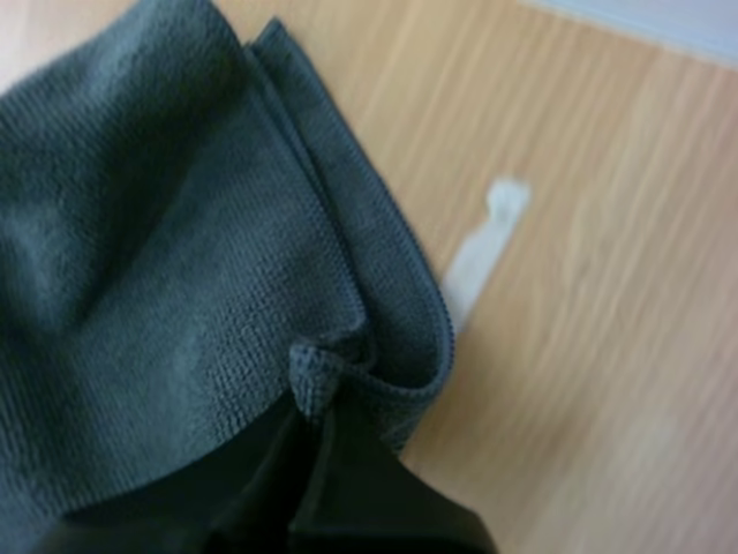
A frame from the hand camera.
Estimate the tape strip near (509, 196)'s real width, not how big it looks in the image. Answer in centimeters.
1.2 centimetres
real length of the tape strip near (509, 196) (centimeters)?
4.6 centimetres
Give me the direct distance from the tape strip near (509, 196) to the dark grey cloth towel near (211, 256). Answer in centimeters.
10.1 centimetres
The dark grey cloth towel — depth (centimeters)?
15.5 centimetres
